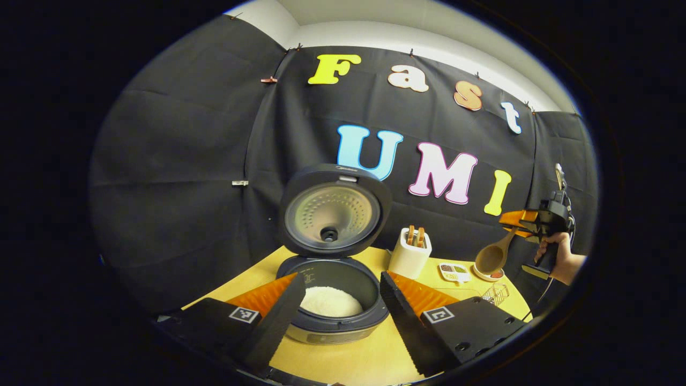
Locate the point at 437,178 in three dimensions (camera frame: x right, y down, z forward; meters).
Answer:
(0.480, -0.109, 0.786)

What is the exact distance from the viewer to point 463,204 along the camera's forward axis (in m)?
0.768

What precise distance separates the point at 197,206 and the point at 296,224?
0.619 m

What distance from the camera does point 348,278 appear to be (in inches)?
15.51

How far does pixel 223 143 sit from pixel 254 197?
0.401 metres

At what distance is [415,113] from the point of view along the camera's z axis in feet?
2.479

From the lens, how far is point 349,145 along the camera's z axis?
2.786 feet

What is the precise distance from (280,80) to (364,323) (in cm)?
133.0

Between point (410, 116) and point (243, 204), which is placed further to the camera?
point (243, 204)

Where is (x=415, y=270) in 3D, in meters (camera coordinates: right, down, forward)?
(0.266, 0.312, 0.547)

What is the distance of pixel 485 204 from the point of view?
0.736 metres

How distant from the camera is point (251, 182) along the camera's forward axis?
901mm

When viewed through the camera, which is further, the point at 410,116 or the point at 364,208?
the point at 410,116

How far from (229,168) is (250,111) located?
0.391 m

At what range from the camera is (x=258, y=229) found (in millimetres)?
941

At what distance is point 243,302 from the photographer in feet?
0.251

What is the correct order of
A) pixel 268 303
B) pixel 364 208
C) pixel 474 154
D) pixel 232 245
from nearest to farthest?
pixel 268 303
pixel 364 208
pixel 474 154
pixel 232 245
